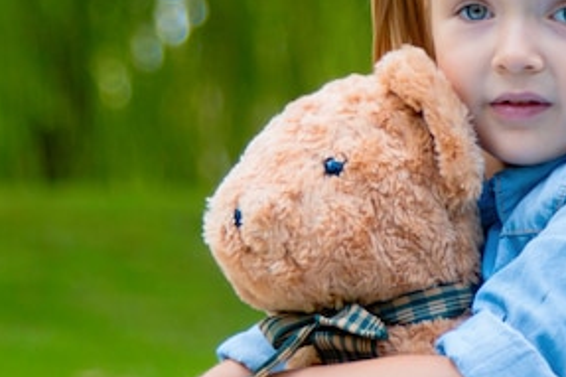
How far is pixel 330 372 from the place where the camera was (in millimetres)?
2350

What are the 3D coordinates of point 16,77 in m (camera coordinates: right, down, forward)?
(-1.98, -0.82, 12.43)

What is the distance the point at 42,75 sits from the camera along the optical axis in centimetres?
1274

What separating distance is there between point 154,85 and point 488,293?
36.5 feet

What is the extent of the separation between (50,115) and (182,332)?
7.90ft

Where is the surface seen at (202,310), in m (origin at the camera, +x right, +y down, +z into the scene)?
(-0.58, 0.88, 12.06)

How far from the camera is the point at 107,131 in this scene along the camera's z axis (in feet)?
44.4

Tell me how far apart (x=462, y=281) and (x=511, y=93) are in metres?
0.28

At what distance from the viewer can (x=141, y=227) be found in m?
12.9

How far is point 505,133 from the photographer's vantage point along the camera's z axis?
246 centimetres

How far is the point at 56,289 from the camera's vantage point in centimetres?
1201

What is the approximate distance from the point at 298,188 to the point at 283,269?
4.5 inches

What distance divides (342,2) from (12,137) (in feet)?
9.03

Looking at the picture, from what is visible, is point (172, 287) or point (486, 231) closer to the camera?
point (486, 231)

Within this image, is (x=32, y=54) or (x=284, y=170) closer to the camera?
(x=284, y=170)

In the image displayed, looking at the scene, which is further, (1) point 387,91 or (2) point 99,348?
(2) point 99,348

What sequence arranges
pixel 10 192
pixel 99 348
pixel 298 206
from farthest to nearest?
pixel 10 192 > pixel 99 348 > pixel 298 206

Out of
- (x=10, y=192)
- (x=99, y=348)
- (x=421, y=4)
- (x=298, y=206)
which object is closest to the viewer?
(x=298, y=206)

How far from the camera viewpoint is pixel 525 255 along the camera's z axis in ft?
7.39

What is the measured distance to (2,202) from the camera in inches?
503

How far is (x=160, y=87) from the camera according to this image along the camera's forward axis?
1328 centimetres

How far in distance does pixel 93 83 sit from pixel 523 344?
11.1 metres

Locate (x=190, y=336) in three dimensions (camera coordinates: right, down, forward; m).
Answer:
(-0.64, 1.02, 11.52)
